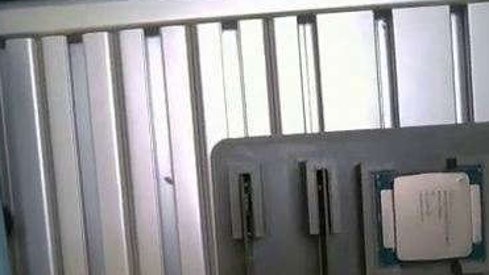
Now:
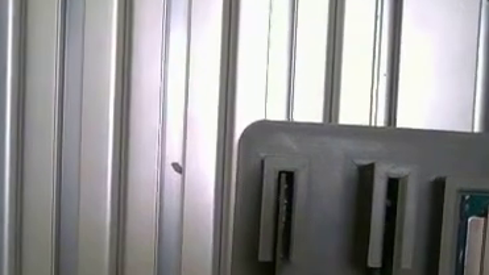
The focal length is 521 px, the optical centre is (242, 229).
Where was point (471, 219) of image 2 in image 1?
[382, 191]
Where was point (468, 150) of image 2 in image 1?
[373, 142]
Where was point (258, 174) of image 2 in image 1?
[226, 178]
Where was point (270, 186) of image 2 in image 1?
[235, 185]
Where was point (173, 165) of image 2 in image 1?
[165, 179]
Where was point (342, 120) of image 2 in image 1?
[284, 131]
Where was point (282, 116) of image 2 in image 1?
[241, 132]
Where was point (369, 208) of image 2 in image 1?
[307, 192]
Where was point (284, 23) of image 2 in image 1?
[233, 65]
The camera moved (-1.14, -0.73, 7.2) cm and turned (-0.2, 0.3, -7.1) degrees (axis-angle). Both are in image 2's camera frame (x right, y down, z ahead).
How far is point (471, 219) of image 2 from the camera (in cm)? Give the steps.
Match in image 1: (382, 191)
Lens distortion: small
With the camera's turn undone = (382, 191) rotated by (0.2, -0.3, 7.1) degrees = (383, 207)
Shift in x = 383 − 471 = -88 px
Pixels from centre = 383 − 242 = 141 px
Depth = (focal length × move right − pixels from centre × move ahead) / shift = (521 × (-1.14) − 141 × 7.2) / (-88) = (-593.94 − 1015.2) / (-88) = -1609.14 / (-88) = 18.3 cm
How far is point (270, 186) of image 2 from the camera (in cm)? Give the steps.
Match in image 1: (235, 185)
Lens distortion: small
With the camera's turn undone = (235, 185) rotated by (0.2, -0.3, 7.1) degrees = (238, 182)
Shift in x = 238 − 270 = -32 px
Pixels from centre = 238 − 242 = -4 px
Depth = (focal length × move right − pixels from centre × move ahead) / shift = (521 × (-1.14) − (-4) × 7.2) / (-32) = (-593.94 − (-28.8)) / (-32) = -565.14 / (-32) = 17.7 cm
